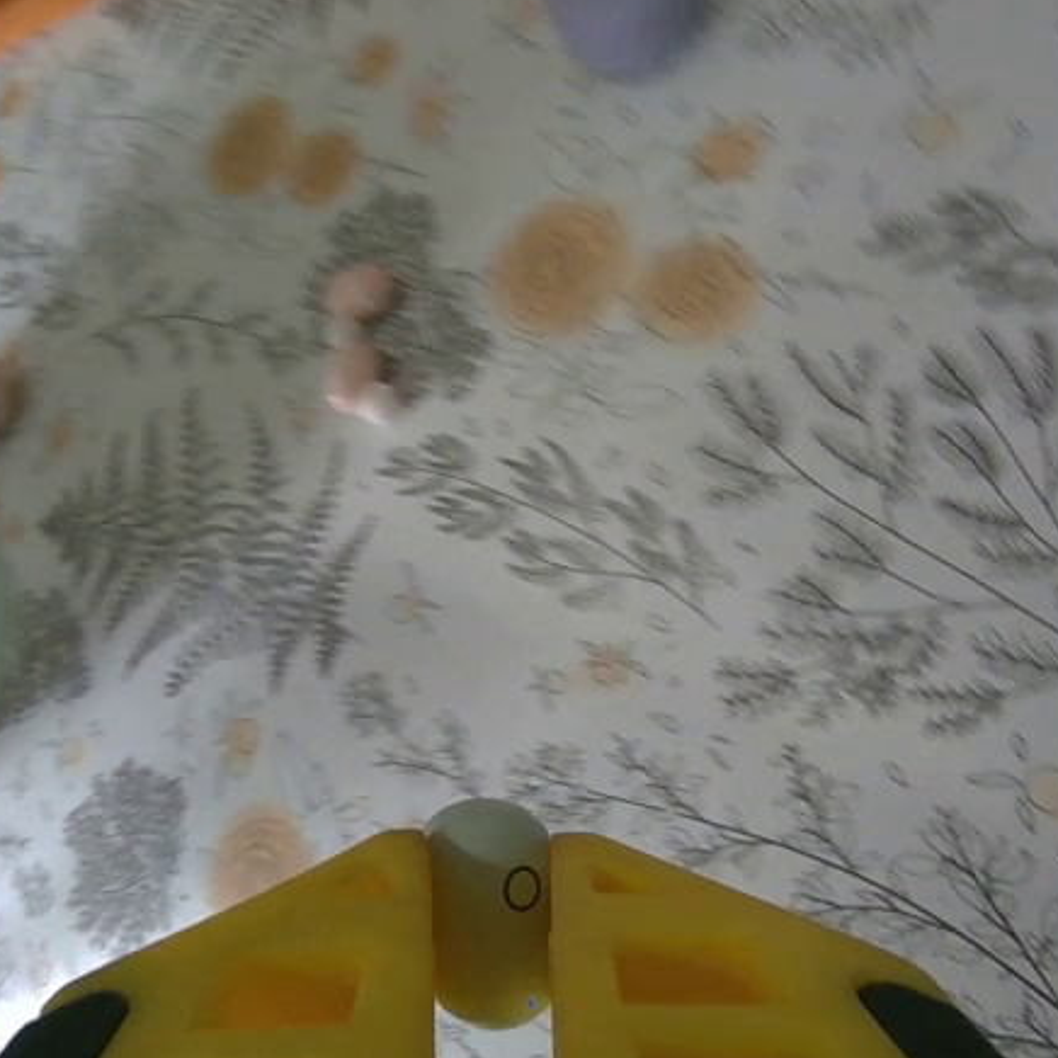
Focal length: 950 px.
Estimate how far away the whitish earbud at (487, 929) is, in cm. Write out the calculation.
Physical size: about 2.1 cm
Opposite edges: (487, 799), (487, 1027)
Size in the image = 1027 - 799 = 228 px
Depth = focal length * physical size / size in the image = 950 * 2.1 / 228 = 8.8 cm
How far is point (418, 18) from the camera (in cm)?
31.3
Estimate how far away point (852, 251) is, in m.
0.22
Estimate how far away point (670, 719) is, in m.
0.22
